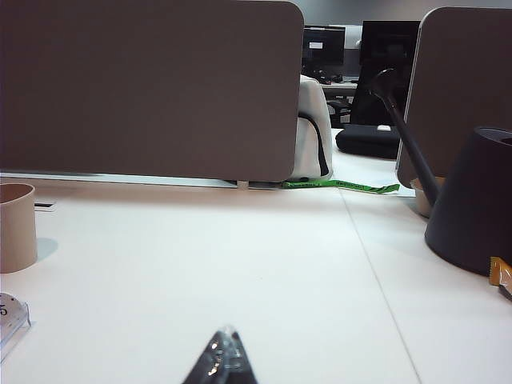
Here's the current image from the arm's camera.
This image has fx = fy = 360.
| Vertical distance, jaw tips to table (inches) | 7.4 |
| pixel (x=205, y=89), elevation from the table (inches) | 7.6 |
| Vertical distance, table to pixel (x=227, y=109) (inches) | 6.2 |
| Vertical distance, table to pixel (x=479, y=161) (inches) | 5.4 |
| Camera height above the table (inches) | 10.1 |
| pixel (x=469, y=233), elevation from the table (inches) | 1.9 |
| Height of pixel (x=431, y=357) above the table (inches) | 0.0 |
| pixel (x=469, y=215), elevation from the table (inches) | 2.8 |
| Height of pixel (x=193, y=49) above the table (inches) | 10.2 |
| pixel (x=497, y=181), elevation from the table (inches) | 4.8 |
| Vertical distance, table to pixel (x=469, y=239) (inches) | 1.6 |
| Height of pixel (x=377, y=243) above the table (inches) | 0.0 |
